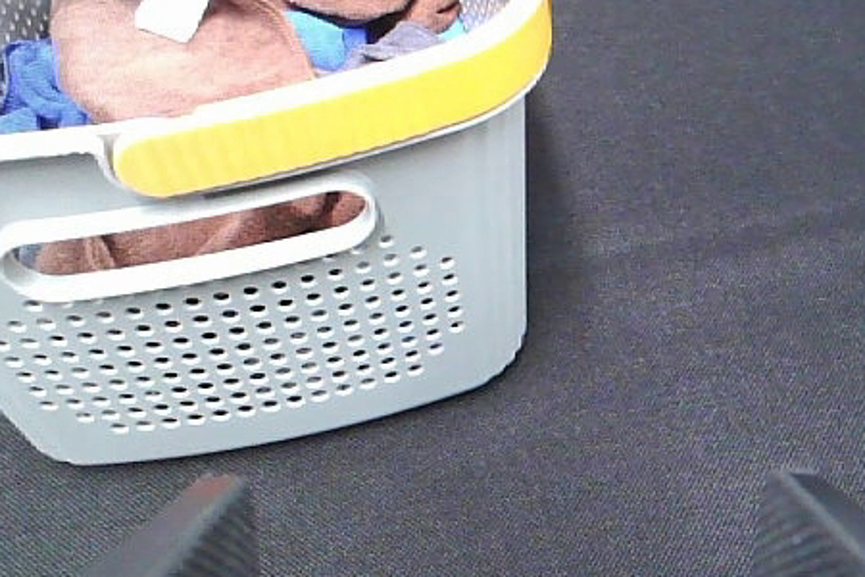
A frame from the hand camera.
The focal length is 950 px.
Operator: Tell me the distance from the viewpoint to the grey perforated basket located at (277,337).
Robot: 14.4 in
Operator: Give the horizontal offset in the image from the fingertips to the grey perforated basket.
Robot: 3.3 in to the left
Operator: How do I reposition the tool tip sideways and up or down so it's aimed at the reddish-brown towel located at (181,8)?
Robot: 5.9 in to the left, then 1.5 in up
